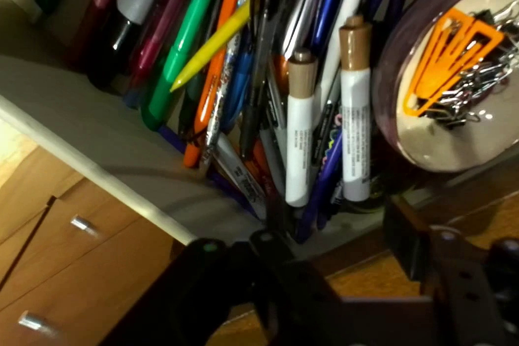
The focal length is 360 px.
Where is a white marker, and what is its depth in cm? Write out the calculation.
Pixel: (301, 64)
Edges: (286, 127), (312, 127)
Span in pixels = 312 - 286 = 26 px
Physical span ~ 1.6 cm
Distance = focal length * physical span / span in pixels = 360 * 1.6 / 26 = 22.2 cm
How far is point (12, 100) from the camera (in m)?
0.167
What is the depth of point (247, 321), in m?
0.204
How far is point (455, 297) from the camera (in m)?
0.088
